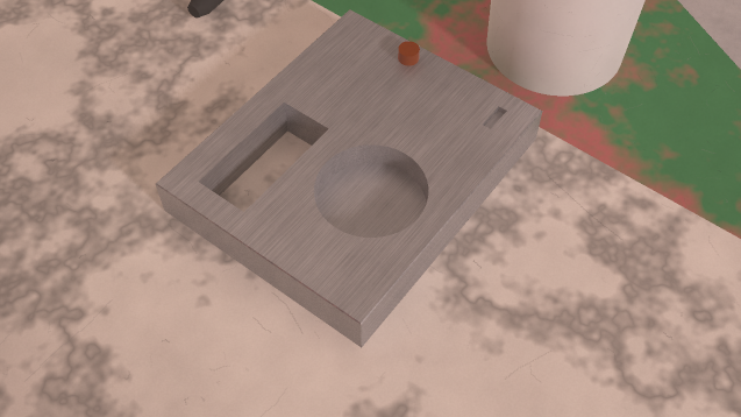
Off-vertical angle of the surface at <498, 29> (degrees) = 2°
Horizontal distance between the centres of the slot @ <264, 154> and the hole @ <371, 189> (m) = 0.053 m
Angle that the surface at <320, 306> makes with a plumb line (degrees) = 0°
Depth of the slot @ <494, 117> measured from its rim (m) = 0.003 m
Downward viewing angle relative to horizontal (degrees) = 55°
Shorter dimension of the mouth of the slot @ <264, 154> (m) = 0.028 m
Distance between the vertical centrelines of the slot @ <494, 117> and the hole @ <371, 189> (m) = 0.073 m
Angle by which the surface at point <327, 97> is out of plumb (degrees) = 90°
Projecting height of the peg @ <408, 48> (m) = 0.007 m
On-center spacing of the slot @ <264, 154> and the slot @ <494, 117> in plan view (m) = 0.111 m
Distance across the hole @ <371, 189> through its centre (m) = 0.052 m
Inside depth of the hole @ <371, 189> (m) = 0.014 m
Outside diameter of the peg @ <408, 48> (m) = 0.011 m
